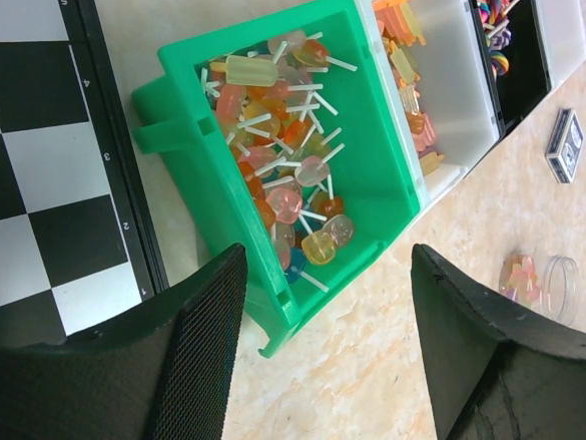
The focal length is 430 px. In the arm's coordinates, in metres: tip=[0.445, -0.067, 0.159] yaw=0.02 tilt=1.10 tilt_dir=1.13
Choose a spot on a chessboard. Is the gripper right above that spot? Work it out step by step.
Chessboard: pixel (29, 255)
Spot straight below the gripper: (173, 242)
Error right in the image ≈ -0.073 m
Error up in the image ≈ -0.004 m
Image right, in the arm's axes = (cos(yaw), sin(yaw)) = (cos(0.02), sin(0.02)) = (1.000, 0.020)
Image up, in the arm's axes = (-sin(yaw), cos(yaw)) = (-0.020, 1.000)
Move = error right × image right + error up × image up = -0.073 × (1.000, 0.020) + (-0.004) × (-0.020, 1.000) = (-0.073, -0.005) m
New position = tip + move = (0.445, -0.067) + (-0.073, -0.005) = (0.372, -0.072) m
Distance to move = √((-0.073)² + (-0.005)²) = 0.073 m
Lined up (within 0.02 m)? 0.073 ≥ 0.02, so no
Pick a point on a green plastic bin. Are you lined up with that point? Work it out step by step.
Green plastic bin: pixel (179, 133)
Spot straight below the gripper: (173, 242)
Error right in the image ≈ -0.024 m
Error up in the image ≈ 0.050 m
Image right, in the arm's axes = (cos(yaw), sin(yaw)) = (cos(0.02), sin(0.02)) = (1.000, 0.020)
Image up, in the arm's axes = (-sin(yaw), cos(yaw)) = (-0.020, 1.000)
Move = error right × image right + error up × image up = -0.024 × (1.000, 0.020) + 0.050 × (-0.020, 1.000) = (-0.025, 0.050) m
New position = tip + move = (0.445, -0.067) + (-0.025, 0.050) = (0.420, -0.017) m
Distance to move = √((-0.025)² + 0.050²) = 0.056 m
Lined up (within 0.02 m)? 0.056 ≥ 0.02, so no
